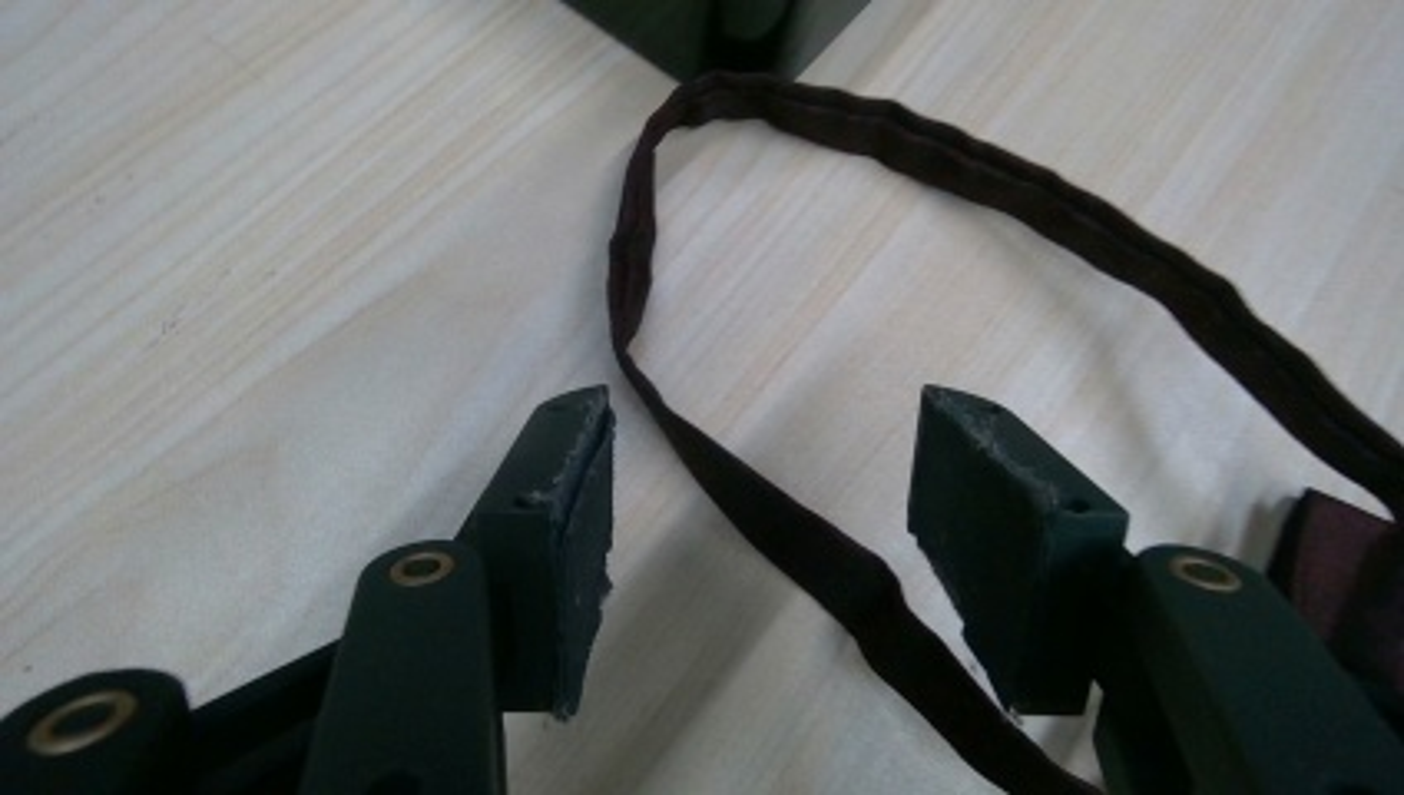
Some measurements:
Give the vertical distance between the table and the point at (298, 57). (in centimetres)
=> 0
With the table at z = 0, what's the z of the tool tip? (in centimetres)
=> 3
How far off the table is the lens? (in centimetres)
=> 14
